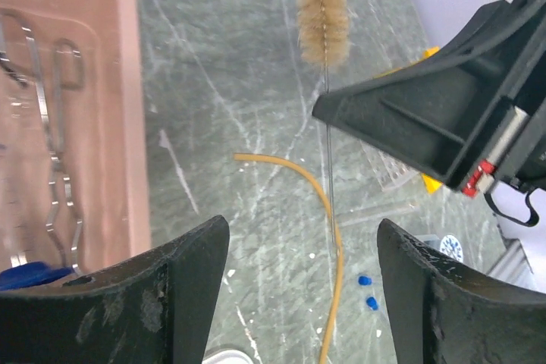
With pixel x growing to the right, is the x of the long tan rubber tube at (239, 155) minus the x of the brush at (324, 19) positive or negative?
negative

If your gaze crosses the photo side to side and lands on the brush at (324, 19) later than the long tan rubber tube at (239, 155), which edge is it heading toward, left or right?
right

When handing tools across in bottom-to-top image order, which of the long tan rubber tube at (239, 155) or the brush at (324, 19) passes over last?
the brush

